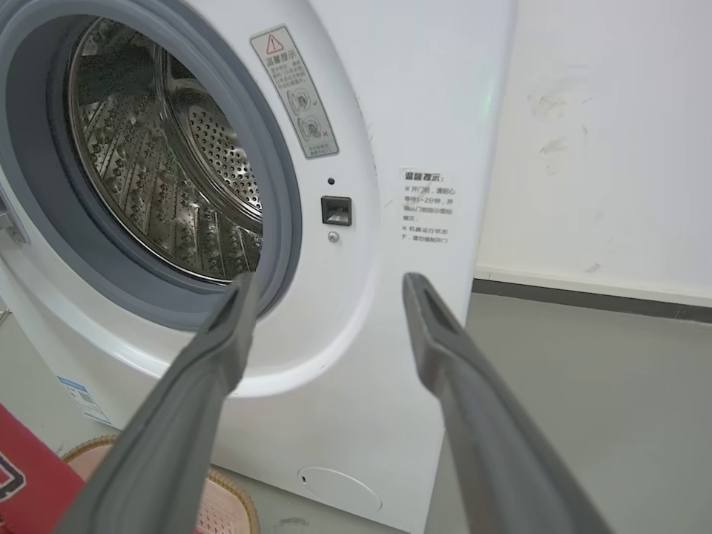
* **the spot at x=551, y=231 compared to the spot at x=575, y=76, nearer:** The spot at x=575, y=76
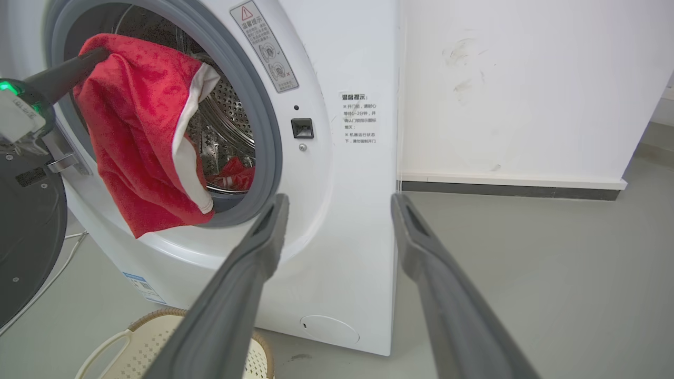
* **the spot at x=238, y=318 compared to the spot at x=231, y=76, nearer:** The spot at x=238, y=318
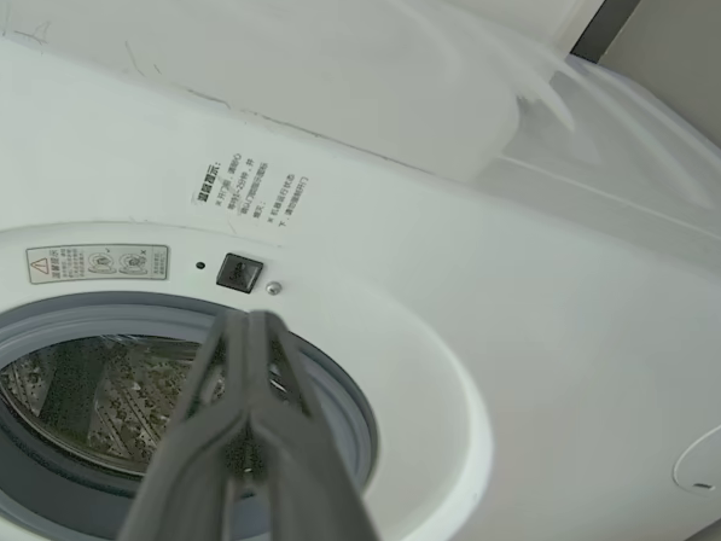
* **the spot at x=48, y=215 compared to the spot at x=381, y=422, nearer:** The spot at x=48, y=215
